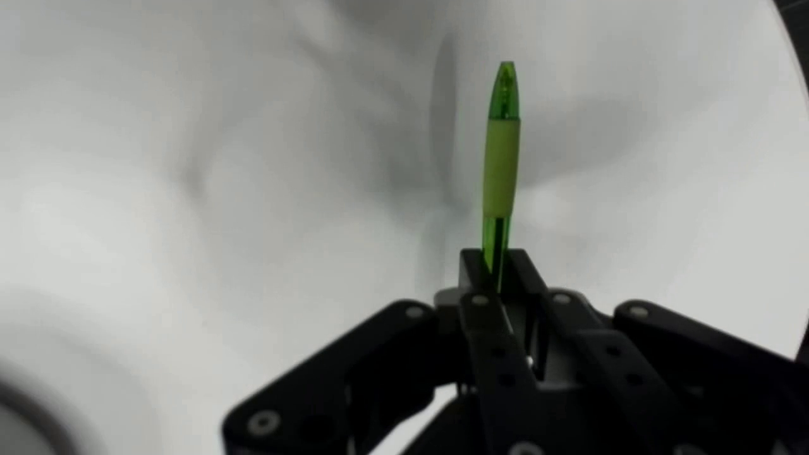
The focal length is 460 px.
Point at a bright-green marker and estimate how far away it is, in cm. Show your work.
Location: (502, 165)
Endpoints: (482, 175), (516, 177)
Size in pixels = sqrt((516 - 482)^2 + (177 - 175)^2) = 34 px
Real size: about 1.1 cm
Depth = focal length * real size / size in pixels = 460 * 1.1 / 34 = 14.9 cm
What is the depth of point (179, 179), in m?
0.23
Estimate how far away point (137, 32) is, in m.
0.20
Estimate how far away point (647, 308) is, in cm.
12.1
